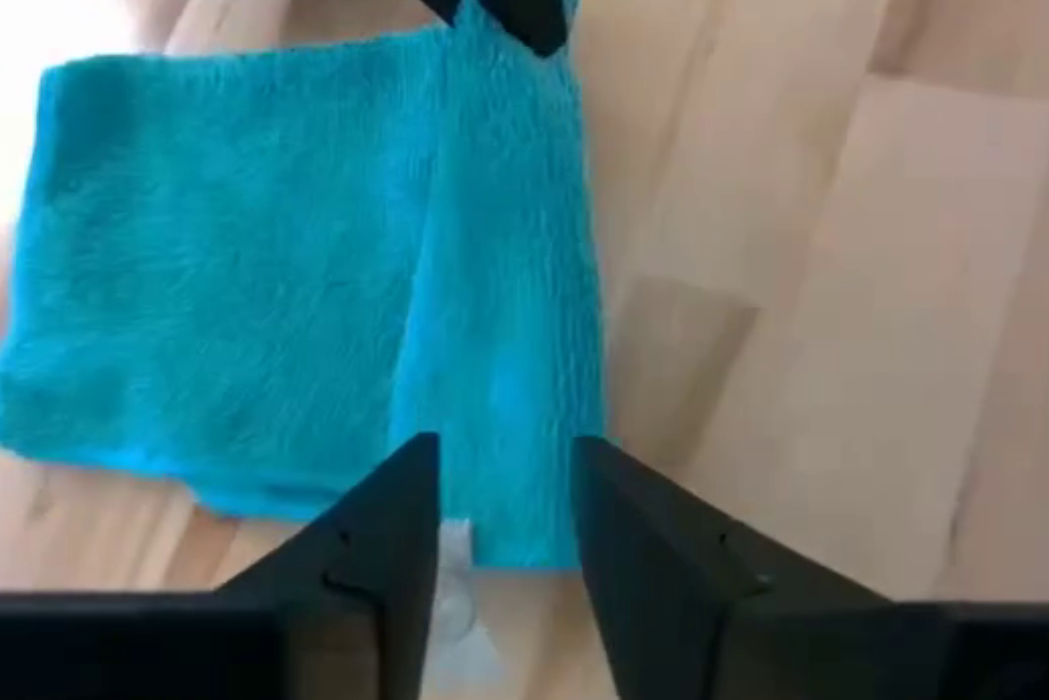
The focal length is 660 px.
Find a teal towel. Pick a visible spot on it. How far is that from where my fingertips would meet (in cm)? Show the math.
Where the fingertips would meet: at (519, 468), depth ≈ 11.0 cm
Teal towel: at (306, 268), depth ≈ 17.8 cm
Ahead = object depth − fingertip depth = 17.8 − 11.0 = 6.8 cm
Right of the fingertips ≈ -5.1 cm
Down from the fingertips ≈ -4.2 cm
Distance = √(ahead² + right² + down²) = √(6.8² + (-5.1)² + (-4.2)²) = 9.5 cm
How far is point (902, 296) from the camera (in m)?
0.150
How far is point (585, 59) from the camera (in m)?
0.182
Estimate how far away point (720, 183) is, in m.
0.166
